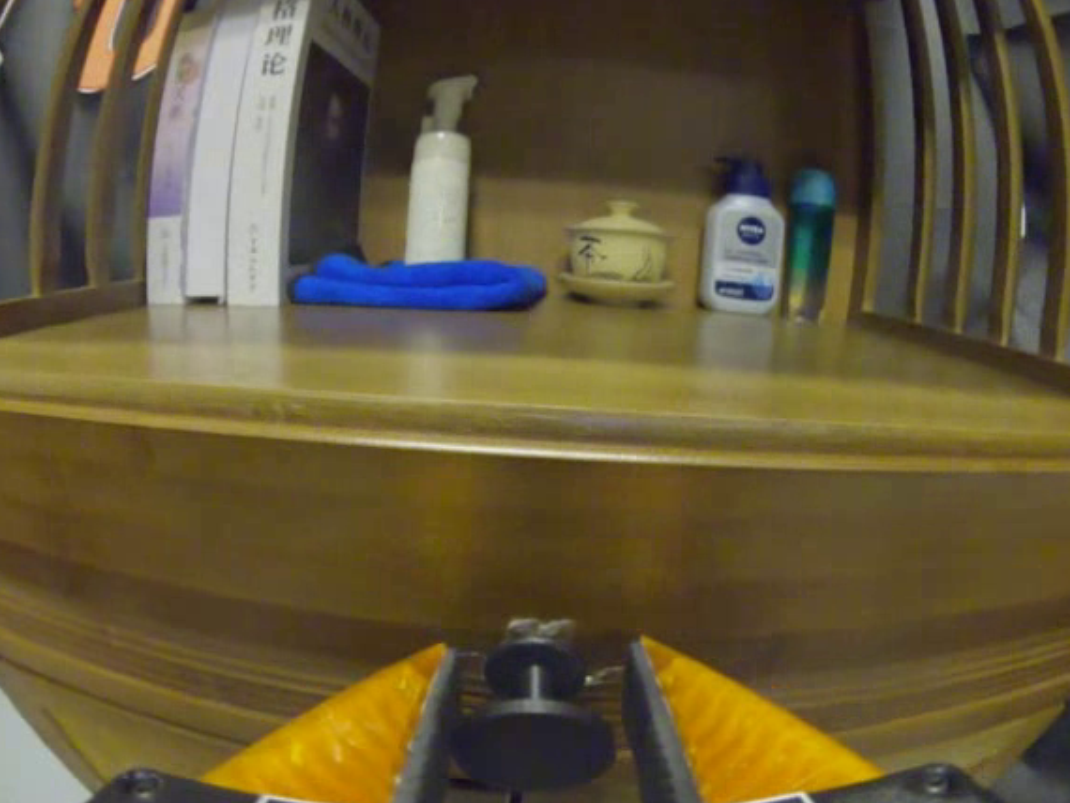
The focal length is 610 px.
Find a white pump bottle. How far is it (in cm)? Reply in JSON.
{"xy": [443, 147], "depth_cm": 39.5}
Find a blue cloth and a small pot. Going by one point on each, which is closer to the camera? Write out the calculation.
Blue cloth: at (468, 284), depth ≈ 33.4 cm
Small pot: at (618, 250), depth ≈ 39.2 cm
Comparison: 33.4 < 39.2
Closer to the camera: blue cloth
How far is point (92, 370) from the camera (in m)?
0.142
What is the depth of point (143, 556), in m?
0.136
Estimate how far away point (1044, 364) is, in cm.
24.2
